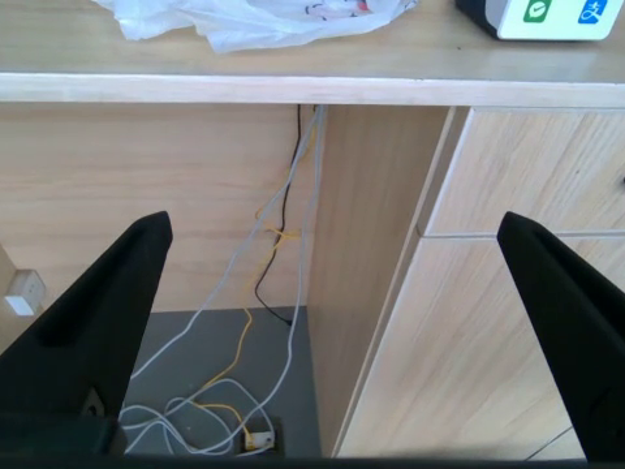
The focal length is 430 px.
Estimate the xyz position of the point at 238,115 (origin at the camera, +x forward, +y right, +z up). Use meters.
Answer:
(0.781, -0.139, 0.216)

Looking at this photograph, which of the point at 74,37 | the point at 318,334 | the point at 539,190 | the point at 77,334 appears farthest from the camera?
the point at 318,334

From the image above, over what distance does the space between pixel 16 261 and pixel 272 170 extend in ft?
2.180

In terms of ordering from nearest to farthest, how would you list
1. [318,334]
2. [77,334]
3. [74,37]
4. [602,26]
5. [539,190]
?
[77,334]
[74,37]
[602,26]
[539,190]
[318,334]

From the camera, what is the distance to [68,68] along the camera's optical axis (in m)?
0.261

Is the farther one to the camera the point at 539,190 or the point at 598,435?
the point at 539,190

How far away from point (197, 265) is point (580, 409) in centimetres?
104.0

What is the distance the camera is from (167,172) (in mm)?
856

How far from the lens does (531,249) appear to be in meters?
0.114

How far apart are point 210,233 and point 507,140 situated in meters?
0.771

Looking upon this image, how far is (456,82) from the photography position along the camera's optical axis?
291 mm

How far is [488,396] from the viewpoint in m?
0.664

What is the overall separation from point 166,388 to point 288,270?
42.6 centimetres

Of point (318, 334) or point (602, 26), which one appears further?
point (318, 334)

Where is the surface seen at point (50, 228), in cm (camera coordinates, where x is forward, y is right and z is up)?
(93.2, -59.1, 1.2)

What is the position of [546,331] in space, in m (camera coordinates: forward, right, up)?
(0.106, 0.057, -0.024)

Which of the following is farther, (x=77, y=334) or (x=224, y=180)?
(x=224, y=180)

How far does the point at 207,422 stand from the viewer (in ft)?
3.316

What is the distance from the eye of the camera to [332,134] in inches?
28.88

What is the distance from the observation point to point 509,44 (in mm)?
328

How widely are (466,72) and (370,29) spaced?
0.238 ft

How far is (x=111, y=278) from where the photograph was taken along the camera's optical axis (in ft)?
0.307

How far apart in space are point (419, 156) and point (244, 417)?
34.18 inches
